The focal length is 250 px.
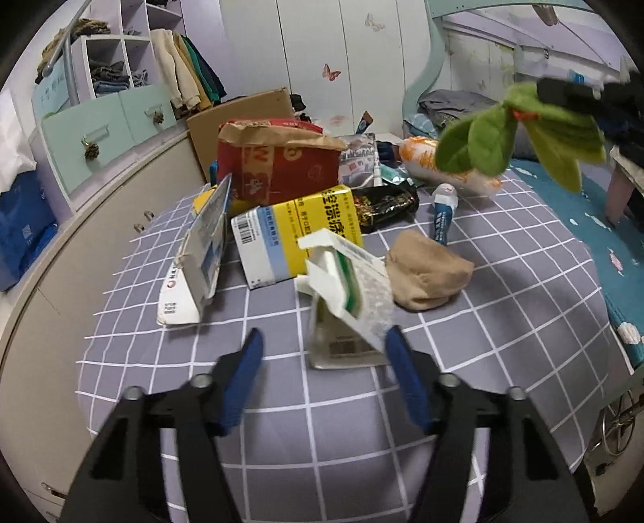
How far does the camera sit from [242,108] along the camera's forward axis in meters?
0.80

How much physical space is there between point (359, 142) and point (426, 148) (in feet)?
0.25

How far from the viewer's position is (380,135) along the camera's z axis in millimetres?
1542

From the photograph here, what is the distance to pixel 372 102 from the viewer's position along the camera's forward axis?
142.2 centimetres

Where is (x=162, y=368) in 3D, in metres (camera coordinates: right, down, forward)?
(-0.118, 0.073, 0.141)

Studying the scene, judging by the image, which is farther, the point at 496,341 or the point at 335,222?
the point at 335,222

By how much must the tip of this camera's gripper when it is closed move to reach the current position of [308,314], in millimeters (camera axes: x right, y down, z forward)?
(-10, -4, 31)

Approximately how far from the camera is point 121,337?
6.48 inches

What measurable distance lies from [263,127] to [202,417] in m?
0.19

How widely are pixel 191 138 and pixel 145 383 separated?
1.11 metres

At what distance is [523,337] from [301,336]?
0.15 m

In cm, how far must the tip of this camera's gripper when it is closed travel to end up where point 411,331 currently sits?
5.4

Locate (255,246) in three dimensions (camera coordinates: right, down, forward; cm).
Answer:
(-5.0, -1.6, 17.6)

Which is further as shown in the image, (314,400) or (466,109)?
(466,109)

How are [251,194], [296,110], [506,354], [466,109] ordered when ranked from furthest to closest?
[296,110]
[466,109]
[251,194]
[506,354]

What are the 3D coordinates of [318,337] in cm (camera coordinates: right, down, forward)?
(-0.3, 3.9, 13.5)

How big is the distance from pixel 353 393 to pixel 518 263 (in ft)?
0.56

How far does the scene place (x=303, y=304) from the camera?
169 millimetres

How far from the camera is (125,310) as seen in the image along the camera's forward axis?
0.19 m

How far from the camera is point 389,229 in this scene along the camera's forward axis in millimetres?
214

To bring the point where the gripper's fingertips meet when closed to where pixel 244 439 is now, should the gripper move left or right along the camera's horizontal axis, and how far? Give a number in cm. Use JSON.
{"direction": "left", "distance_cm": 4.3}

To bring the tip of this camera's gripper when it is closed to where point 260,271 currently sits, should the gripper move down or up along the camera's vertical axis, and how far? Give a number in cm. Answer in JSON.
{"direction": "up", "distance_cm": 3.3}

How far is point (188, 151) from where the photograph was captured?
2.838ft

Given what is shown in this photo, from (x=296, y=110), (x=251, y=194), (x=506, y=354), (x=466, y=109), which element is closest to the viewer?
(x=506, y=354)

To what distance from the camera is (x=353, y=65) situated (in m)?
1.23

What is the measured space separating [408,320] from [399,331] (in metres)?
0.04

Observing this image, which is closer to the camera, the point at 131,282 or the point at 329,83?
the point at 131,282
